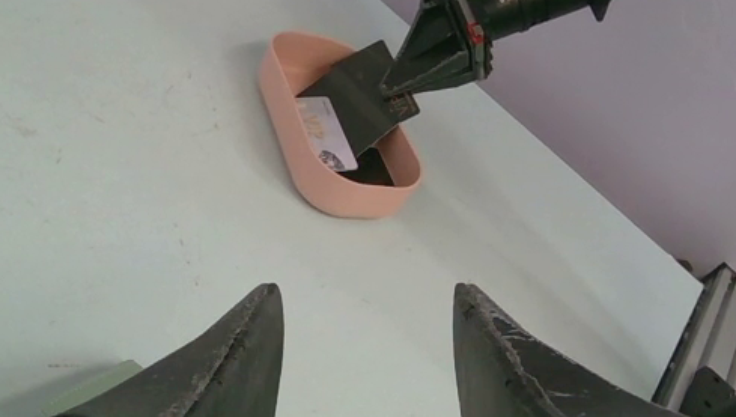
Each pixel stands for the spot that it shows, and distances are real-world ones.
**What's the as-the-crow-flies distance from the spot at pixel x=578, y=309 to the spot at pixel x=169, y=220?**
I'd say 35.6 cm.

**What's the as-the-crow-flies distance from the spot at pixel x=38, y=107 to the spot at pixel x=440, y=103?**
I'd say 40.3 cm.

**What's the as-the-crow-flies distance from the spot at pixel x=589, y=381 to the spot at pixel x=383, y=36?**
I'd say 70.3 cm.

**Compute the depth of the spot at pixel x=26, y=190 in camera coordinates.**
That's 39.8 cm.

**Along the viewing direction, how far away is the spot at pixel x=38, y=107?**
It's roughly 44.7 cm from the lens.

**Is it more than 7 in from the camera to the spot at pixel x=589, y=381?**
Nope

